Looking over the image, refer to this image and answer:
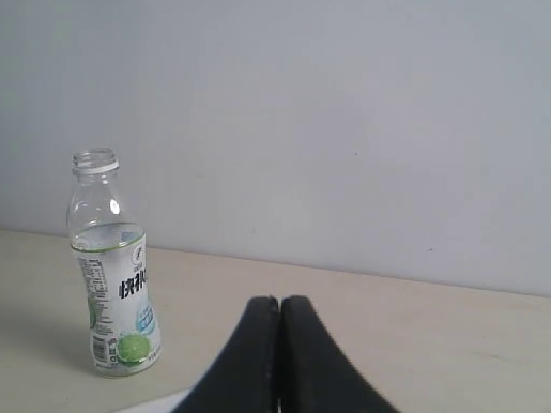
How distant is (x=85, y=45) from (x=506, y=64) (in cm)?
56.0

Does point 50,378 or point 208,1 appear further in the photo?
point 208,1

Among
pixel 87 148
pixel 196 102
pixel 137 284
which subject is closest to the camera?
pixel 137 284

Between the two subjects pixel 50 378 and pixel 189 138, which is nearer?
pixel 50 378

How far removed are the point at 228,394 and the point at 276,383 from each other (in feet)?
0.066

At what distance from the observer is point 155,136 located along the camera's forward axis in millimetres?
767

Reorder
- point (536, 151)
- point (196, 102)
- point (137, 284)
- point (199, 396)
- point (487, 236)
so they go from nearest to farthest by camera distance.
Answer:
point (199, 396) → point (137, 284) → point (536, 151) → point (487, 236) → point (196, 102)

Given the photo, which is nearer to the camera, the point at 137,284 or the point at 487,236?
the point at 137,284

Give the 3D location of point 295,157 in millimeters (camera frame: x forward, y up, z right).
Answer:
(691, 64, 27)

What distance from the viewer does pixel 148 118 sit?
760mm

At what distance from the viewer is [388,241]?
0.685m

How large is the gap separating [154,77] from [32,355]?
384 mm

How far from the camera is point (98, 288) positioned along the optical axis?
50.1 cm

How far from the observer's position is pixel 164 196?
804 mm

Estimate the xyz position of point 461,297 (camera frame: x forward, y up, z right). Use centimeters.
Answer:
(64.6, -11.0, 22.5)

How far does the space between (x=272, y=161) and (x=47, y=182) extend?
421mm

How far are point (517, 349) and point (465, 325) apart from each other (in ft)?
0.191

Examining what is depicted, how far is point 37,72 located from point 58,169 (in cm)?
15.7

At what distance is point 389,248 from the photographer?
688 mm

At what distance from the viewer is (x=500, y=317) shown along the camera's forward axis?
0.601m

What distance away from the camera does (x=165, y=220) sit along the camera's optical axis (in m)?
0.821

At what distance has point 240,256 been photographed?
2.594ft

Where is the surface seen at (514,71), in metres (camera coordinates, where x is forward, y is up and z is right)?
(0.554, 0.142, 0.250)
